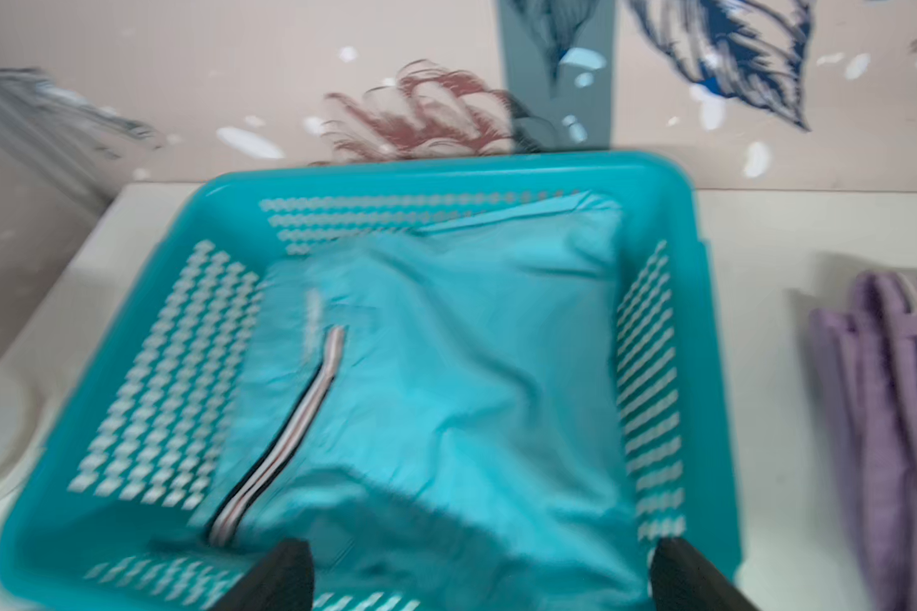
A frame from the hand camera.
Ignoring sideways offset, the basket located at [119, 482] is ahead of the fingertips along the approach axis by 12 cm.
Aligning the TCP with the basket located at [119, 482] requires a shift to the left.
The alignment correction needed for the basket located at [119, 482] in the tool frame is 21 cm to the left and 10 cm down.
